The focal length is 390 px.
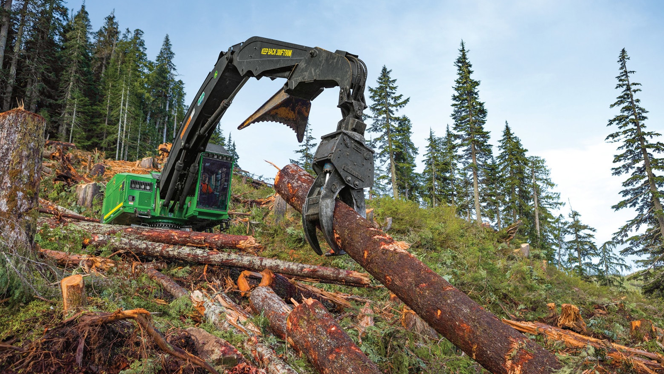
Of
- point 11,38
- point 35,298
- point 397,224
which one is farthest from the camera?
point 11,38

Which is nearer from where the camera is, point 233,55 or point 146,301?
point 146,301

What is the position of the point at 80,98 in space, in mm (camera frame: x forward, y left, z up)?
(35394, 22727, 7976)

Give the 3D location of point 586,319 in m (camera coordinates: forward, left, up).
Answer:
(8.36, -5.47, -2.85)

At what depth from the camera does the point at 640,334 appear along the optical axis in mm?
6948

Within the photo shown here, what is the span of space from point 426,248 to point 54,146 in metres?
16.9

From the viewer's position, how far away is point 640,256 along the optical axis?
66.2ft

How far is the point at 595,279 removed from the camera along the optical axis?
1796cm

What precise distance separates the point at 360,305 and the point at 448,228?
8263 mm

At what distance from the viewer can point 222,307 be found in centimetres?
524

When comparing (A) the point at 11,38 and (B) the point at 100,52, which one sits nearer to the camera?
(A) the point at 11,38

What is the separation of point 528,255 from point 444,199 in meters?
20.8

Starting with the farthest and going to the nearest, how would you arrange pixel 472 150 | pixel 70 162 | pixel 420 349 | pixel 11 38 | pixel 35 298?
pixel 11 38 → pixel 472 150 → pixel 70 162 → pixel 420 349 → pixel 35 298

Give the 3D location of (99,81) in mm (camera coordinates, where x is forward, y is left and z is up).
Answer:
(44384, 26383, 11932)

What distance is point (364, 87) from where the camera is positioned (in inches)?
157

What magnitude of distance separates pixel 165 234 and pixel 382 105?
2326cm

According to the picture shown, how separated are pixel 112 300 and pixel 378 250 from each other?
135 inches

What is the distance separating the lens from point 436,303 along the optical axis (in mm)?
3034

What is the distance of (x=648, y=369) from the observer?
16.4ft

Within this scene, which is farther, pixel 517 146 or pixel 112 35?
pixel 112 35

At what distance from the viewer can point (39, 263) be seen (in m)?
4.28

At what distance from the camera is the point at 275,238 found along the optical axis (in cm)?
1071

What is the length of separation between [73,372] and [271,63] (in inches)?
174
